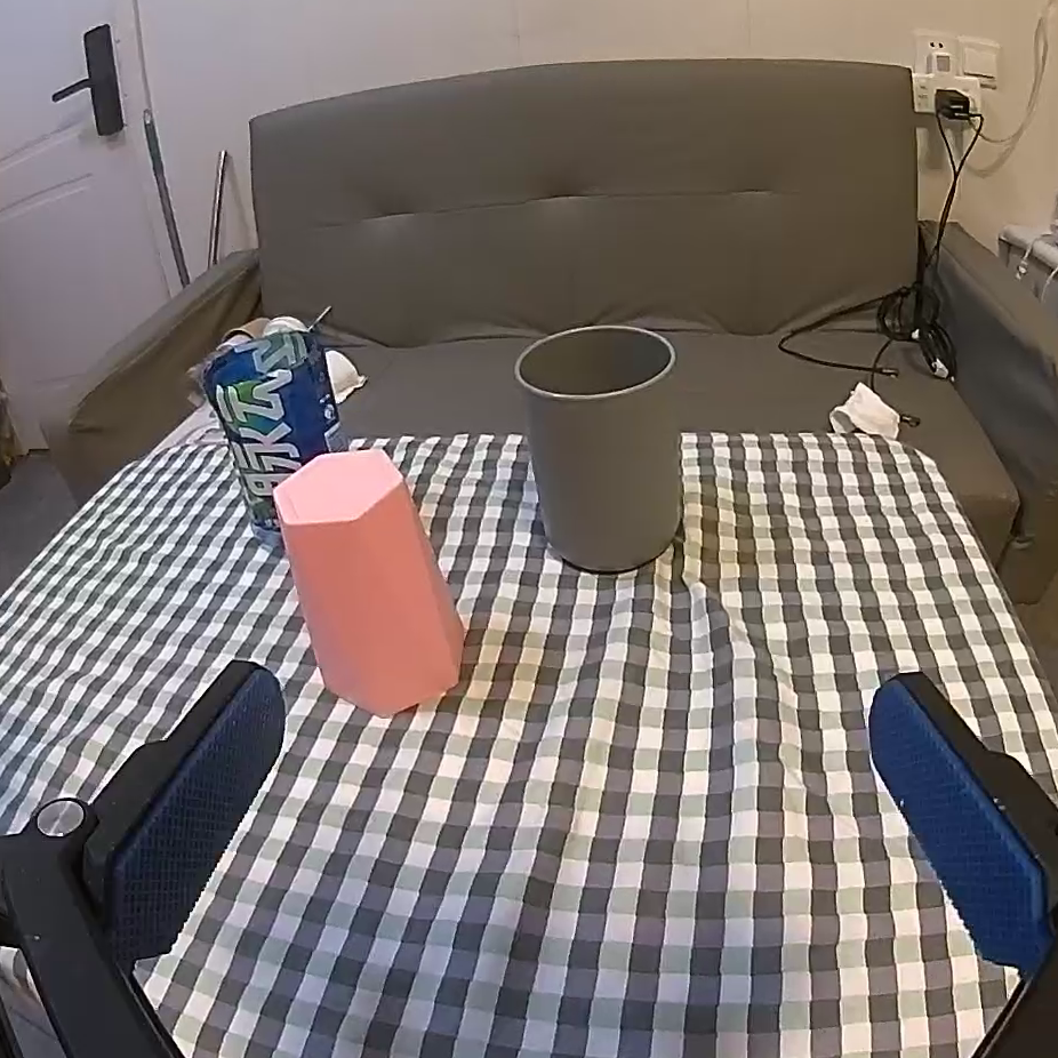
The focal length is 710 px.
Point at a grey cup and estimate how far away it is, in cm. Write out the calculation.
Position in the image: (634, 486)
Edges: (593, 327), (608, 573)
Size in pixels = √((608 - 593)² + (573 - 327)²) = 246 px
Actual size ≈ 11.8 cm
Depth = focal length × actual size / size in pixels = 710 × 11.8 / 246 = 34.1 cm
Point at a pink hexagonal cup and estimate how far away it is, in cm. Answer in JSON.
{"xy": [386, 630], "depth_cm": 25.5}
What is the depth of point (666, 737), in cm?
25.6
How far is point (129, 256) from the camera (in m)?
1.317
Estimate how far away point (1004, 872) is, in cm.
6.0
